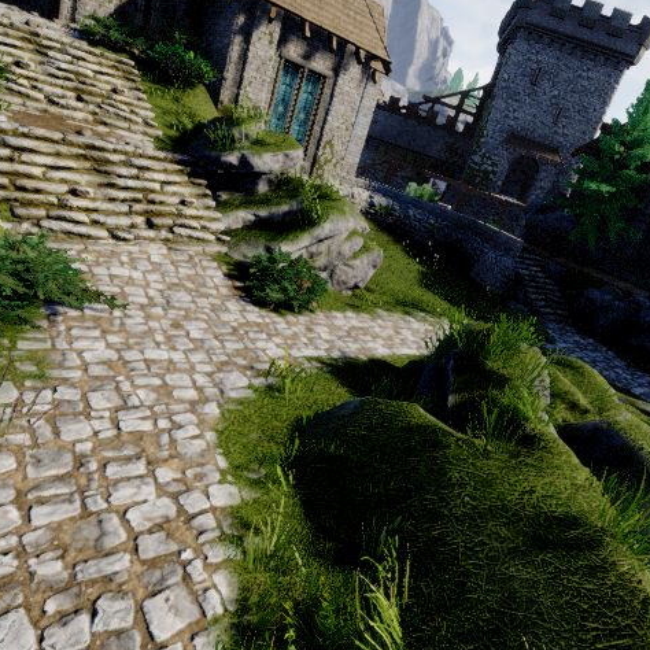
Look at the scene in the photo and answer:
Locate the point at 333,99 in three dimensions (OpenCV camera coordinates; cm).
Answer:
(38, -933, 1725)

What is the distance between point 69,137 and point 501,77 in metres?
38.2

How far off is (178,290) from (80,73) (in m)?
7.75

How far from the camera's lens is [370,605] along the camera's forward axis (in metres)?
3.93

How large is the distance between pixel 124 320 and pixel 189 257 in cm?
314

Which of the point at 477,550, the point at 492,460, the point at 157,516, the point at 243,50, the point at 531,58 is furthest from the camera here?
the point at 531,58

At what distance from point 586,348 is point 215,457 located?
15131 millimetres

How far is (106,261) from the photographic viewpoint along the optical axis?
886 centimetres

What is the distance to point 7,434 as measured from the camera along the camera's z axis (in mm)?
4825

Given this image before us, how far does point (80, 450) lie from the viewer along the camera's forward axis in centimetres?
490

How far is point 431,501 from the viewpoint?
4.62 meters

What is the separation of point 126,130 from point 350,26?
9.89m

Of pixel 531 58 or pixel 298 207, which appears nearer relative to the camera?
pixel 298 207

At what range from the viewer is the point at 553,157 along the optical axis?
121 feet

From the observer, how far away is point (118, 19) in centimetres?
1518

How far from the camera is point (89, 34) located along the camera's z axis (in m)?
13.5

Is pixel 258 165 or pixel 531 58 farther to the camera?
pixel 531 58

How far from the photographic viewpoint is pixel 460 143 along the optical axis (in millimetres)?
40244

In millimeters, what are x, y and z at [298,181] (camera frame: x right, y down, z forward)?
(-753, -4217, 12555)

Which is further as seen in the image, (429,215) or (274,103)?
(429,215)

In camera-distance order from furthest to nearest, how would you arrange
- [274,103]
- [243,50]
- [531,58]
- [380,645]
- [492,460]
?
[531,58], [274,103], [243,50], [492,460], [380,645]

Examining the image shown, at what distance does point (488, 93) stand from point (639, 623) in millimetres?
45804

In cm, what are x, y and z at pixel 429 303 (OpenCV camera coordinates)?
(379, -81, 1541)
